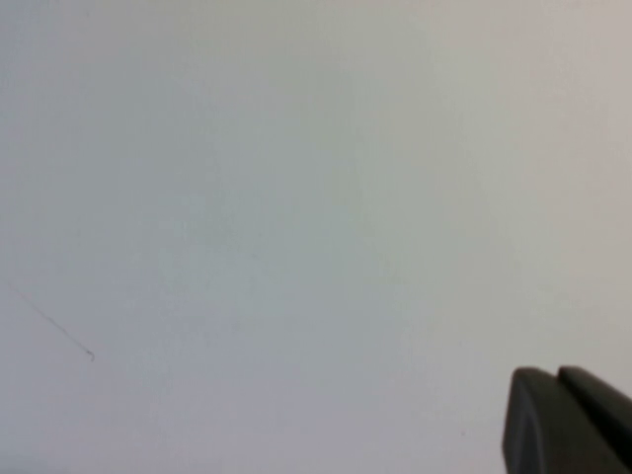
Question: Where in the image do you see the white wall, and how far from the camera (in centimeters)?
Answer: [297, 197], 54.3 cm

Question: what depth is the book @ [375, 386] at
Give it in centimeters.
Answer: I don't see a book.

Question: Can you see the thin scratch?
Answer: Yes

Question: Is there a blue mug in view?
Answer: No

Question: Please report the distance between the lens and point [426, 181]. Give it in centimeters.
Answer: Point [426, 181] sits about 53.4 cm away.

